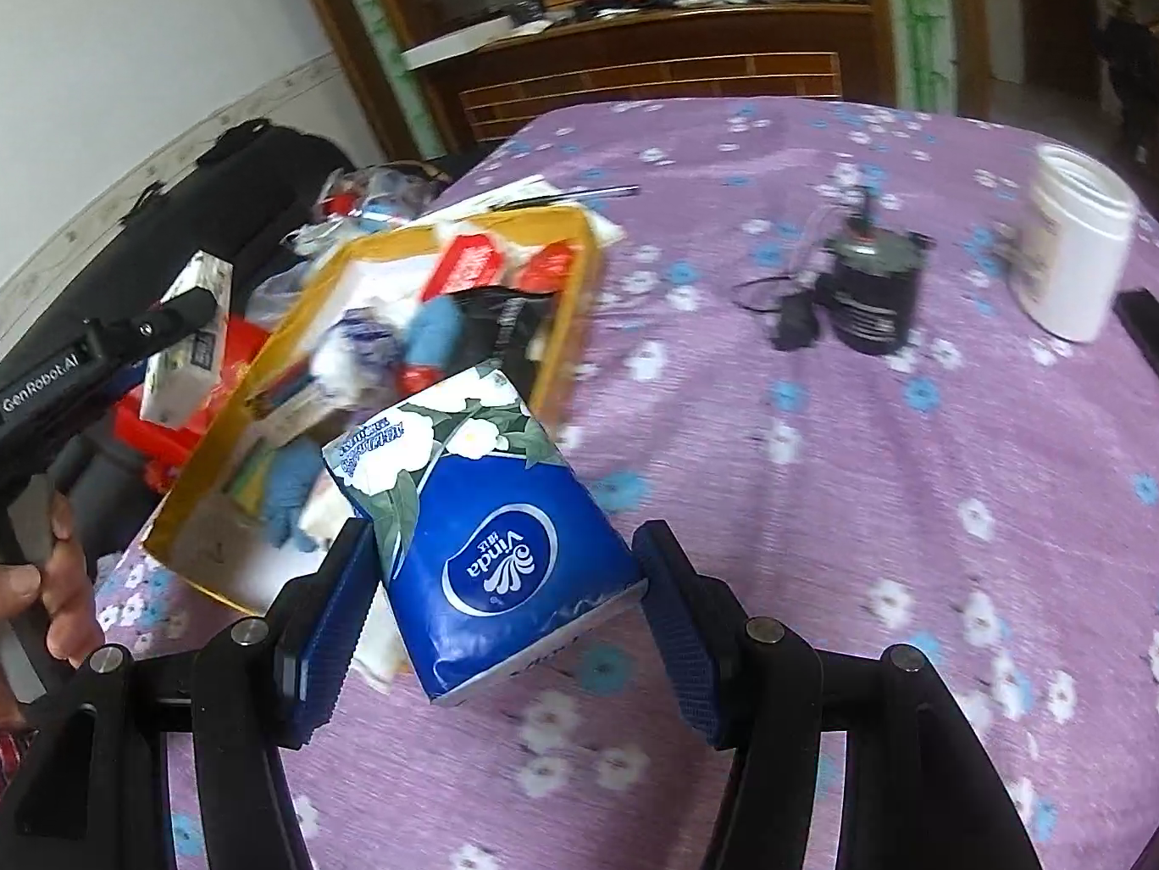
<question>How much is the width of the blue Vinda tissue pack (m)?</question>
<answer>0.047 metres</answer>
